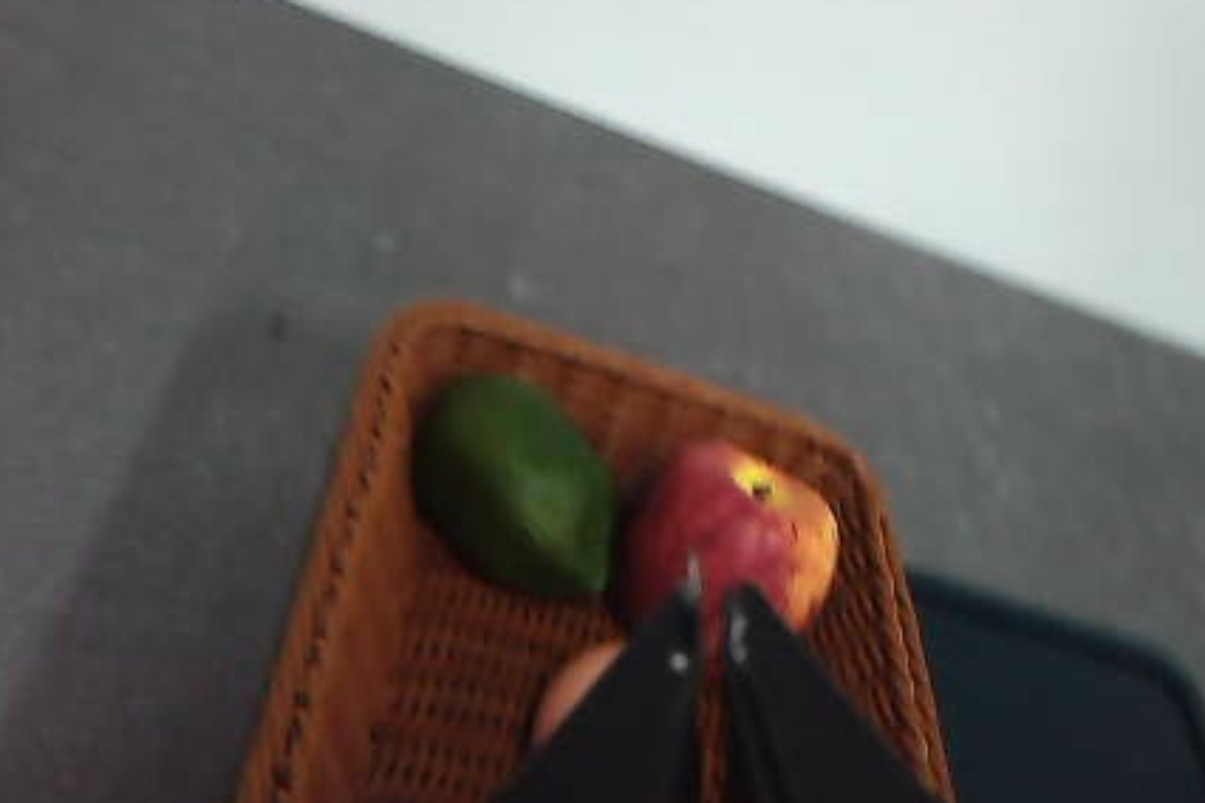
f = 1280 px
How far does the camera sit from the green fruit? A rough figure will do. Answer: 410 millimeters.
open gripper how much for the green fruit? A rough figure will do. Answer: 66 millimeters.
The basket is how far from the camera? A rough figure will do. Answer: 396 millimeters.
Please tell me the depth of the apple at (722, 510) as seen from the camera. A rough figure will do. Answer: 410 millimeters.
